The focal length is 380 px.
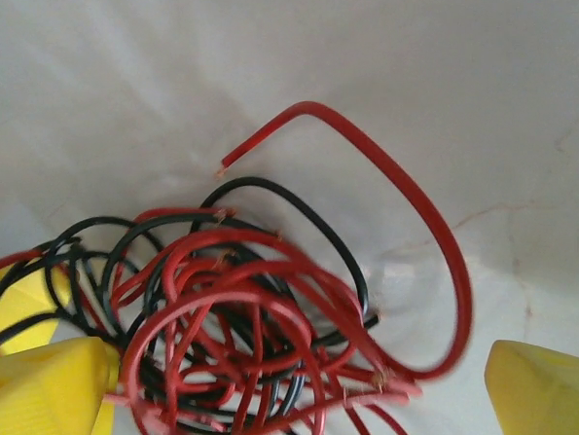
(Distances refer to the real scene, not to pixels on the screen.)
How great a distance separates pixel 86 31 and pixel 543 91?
0.149 m

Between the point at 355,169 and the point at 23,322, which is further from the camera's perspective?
the point at 23,322

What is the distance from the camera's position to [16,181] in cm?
19.2

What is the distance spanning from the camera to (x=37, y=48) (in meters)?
0.152

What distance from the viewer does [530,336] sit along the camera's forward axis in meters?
0.115

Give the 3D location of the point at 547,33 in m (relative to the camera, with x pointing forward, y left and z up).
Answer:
(0.087, -0.059, 0.042)

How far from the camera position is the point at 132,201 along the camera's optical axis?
0.163 m

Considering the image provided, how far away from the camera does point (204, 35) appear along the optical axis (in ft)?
0.397

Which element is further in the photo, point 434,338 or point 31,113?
point 31,113

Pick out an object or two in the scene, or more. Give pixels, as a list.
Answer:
- cables (236, 309)

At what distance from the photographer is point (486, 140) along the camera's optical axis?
10.0 centimetres

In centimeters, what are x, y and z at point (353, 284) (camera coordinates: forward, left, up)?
(13.3, -2.2, -2.3)

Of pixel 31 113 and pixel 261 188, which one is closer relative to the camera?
pixel 261 188

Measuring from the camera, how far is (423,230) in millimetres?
116

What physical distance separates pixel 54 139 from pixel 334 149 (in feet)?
0.424

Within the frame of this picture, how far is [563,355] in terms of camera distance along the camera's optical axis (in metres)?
0.080

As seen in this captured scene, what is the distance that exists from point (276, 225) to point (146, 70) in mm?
71

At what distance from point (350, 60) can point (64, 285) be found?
15.6 cm
